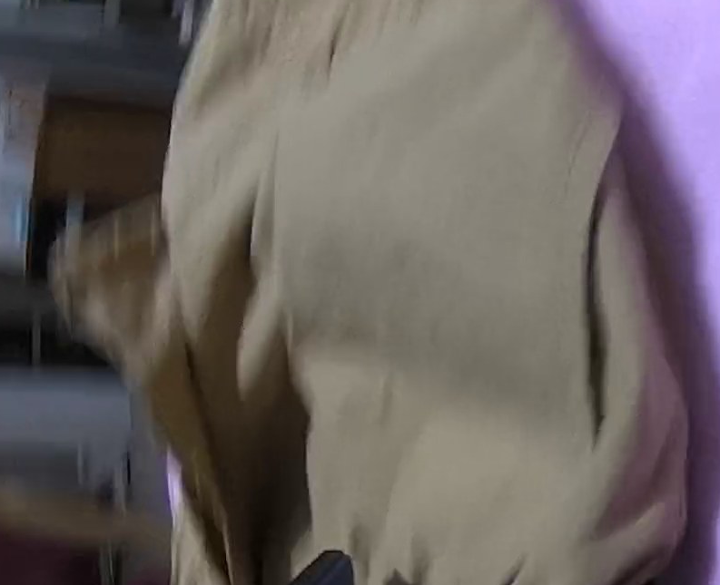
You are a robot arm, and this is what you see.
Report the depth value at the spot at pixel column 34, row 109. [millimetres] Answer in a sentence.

The estimated depth of the spot at pixel column 34, row 109 from the camera is 2088 mm.

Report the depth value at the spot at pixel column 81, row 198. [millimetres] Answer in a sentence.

The estimated depth of the spot at pixel column 81, row 198 from the camera is 2233 mm.

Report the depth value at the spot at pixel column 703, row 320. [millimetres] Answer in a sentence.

The estimated depth of the spot at pixel column 703, row 320 from the camera is 98 mm.

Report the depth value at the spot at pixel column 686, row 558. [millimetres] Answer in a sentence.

The estimated depth of the spot at pixel column 686, row 558 from the camera is 87 mm.

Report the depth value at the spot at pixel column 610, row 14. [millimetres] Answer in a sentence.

The estimated depth of the spot at pixel column 610, row 14 from the camera is 133 mm.

